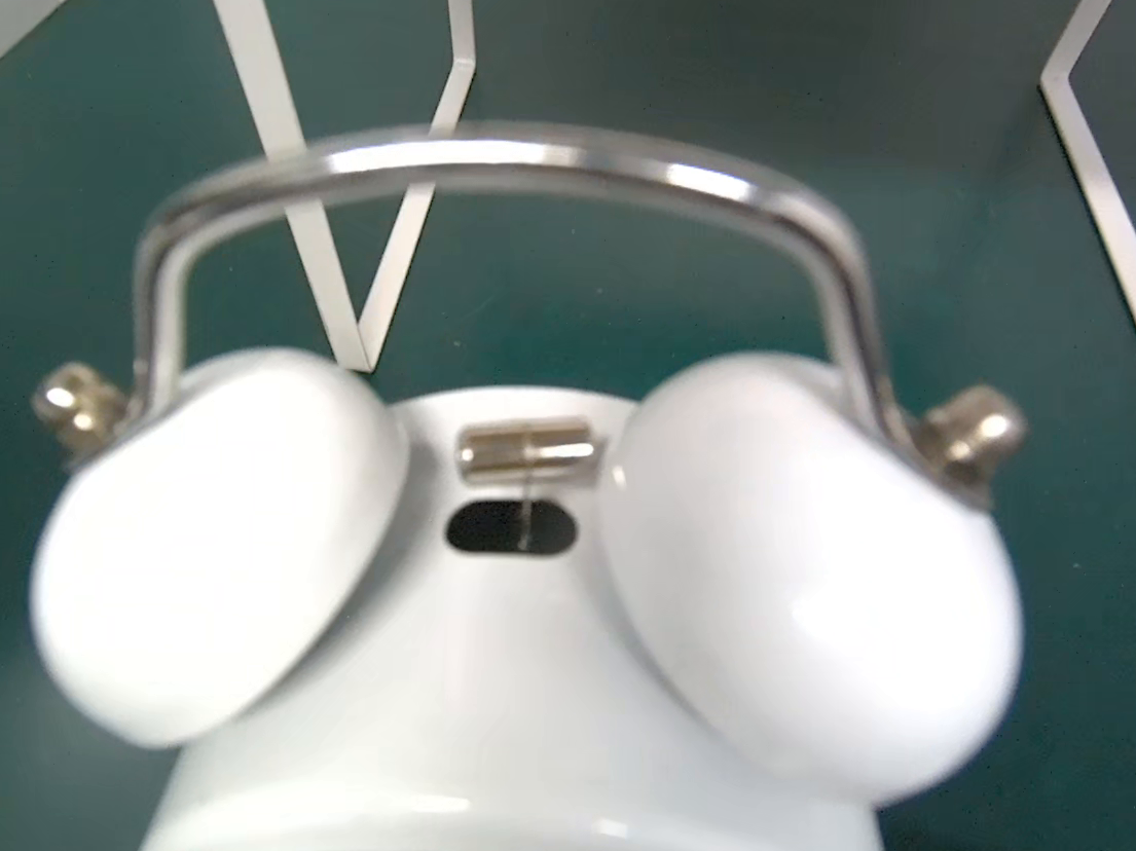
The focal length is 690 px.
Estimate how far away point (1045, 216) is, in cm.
29.7
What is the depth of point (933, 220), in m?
0.300
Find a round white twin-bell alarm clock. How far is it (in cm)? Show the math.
Location: (549, 656)
Edges: (32, 589), (1018, 605)
Apparent span = sqrt((1018 - 32)^2 + (605 - 589)^2) = 986 px
Actual span: about 9.0 cm
Depth = focal length * actual span / apparent span = 690 * 9.0 / 986 = 6.3 cm
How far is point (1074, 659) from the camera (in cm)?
19.8
